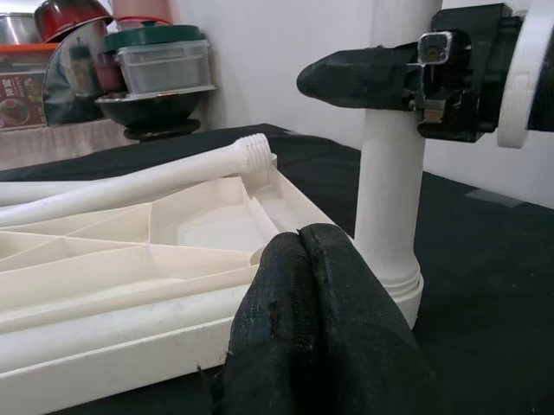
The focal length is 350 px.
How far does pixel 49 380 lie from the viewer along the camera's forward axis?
0.519 ft

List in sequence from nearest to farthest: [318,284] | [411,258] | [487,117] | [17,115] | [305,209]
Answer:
[318,284], [487,117], [411,258], [305,209], [17,115]

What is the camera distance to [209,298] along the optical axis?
0.613 feet

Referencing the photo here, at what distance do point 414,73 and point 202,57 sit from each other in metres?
1.010

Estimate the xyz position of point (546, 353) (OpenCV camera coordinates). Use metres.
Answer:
(0.157, 0.083, 0.199)

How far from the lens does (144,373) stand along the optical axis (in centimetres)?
17.4

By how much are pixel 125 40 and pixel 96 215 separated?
85.2 centimetres

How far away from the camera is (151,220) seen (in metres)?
0.303

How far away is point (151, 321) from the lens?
177 millimetres

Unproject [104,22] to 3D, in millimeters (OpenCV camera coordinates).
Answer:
(-628, -682, 1244)

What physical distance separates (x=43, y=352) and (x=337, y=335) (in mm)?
161

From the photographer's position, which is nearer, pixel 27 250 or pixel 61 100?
pixel 27 250

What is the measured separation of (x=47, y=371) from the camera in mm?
157

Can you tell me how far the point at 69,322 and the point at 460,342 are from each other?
22.3 cm

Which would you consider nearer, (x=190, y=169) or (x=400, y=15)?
(x=400, y=15)

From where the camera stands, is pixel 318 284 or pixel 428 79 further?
pixel 428 79

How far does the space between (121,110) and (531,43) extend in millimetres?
1076

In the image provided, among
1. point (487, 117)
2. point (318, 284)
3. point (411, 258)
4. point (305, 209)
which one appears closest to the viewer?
point (318, 284)

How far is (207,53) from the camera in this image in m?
1.037

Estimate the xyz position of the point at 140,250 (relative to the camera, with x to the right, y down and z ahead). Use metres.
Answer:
(-0.094, 0.028, 0.238)

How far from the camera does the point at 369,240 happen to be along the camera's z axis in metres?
0.206

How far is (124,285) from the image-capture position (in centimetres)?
23.7

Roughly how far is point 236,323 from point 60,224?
0.312 m
